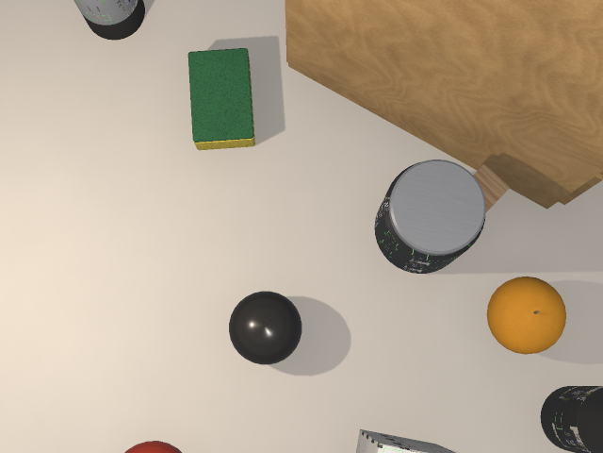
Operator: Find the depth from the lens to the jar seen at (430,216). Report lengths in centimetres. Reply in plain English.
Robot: The jar seen at (430,216) sits 78.4 centimeters from the camera.
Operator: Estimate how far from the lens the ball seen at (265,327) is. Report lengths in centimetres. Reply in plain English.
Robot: From where the picture was taken, the ball seen at (265,327) is about 82.4 centimeters away.
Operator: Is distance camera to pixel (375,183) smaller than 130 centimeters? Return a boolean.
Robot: true
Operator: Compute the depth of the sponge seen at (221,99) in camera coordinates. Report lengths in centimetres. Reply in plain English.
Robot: The sponge seen at (221,99) lies at roughly 88.8 centimeters from the camera.
